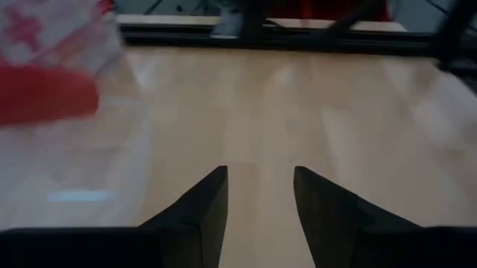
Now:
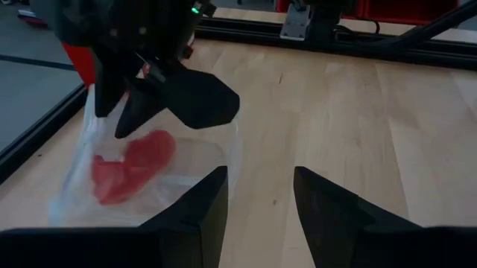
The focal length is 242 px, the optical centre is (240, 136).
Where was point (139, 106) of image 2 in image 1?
moved
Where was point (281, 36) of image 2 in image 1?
[214, 36]
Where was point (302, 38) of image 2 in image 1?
[236, 36]
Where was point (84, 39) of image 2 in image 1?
moved
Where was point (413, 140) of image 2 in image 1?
[346, 124]
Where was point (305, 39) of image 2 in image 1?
[239, 37]
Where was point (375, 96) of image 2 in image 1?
[309, 86]
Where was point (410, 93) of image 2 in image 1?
[342, 80]
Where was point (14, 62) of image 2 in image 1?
out of view
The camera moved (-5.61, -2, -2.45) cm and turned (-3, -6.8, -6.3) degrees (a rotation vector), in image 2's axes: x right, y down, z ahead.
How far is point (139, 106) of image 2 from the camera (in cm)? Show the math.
In image 1: it moved, so can't triangulate
Depth ≈ 20.4 cm
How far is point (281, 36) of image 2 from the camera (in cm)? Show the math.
In image 1: (214, 36)
Lens distortion: small
Corrected for the turn = (214, 36) rotated by (3, 6.8, 6.3) degrees = (255, 20)
Disparity in x = 255 - 281 = -26 px
Pixels from centre = 255 - 240 = 15 px
Depth = (focal length × move right - pixels from centre × move ahead) / disparity = (242 × (-5.61) - 15 × (-2.45)) / (-26) = (-1357.62 - (-36.75)) / (-26) = -1320.87 / (-26) = 50.8 cm
